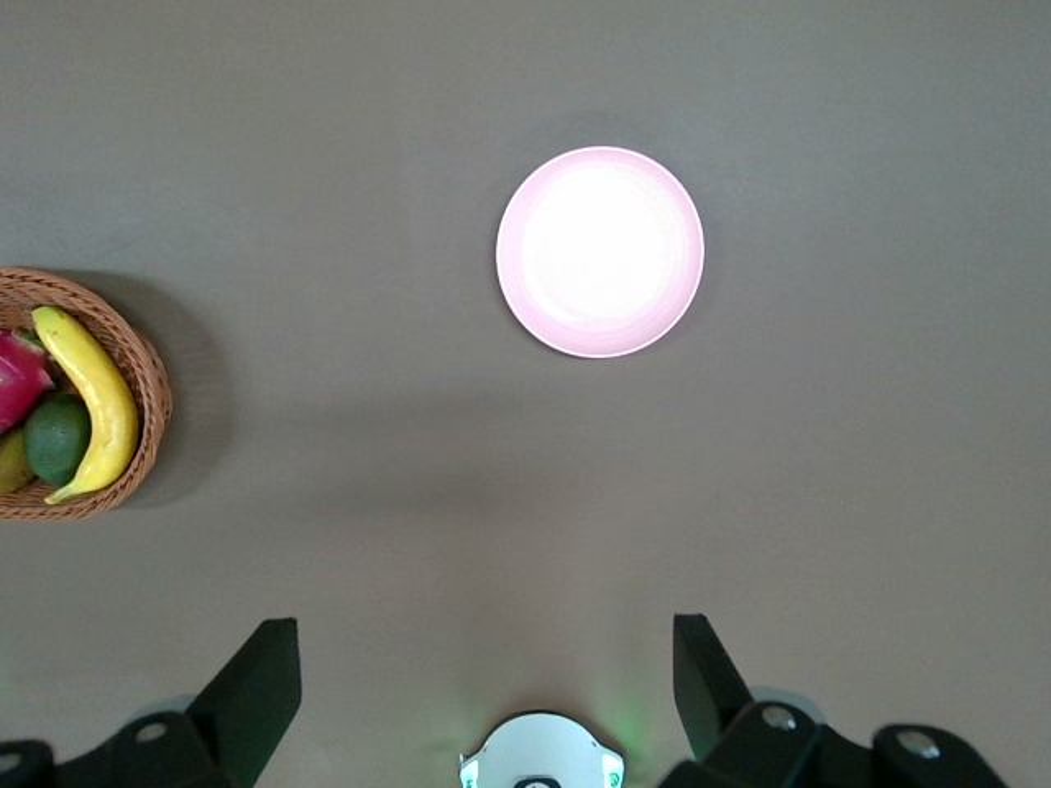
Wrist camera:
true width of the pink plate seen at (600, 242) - 0.198 metres
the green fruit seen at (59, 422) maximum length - 0.082 metres
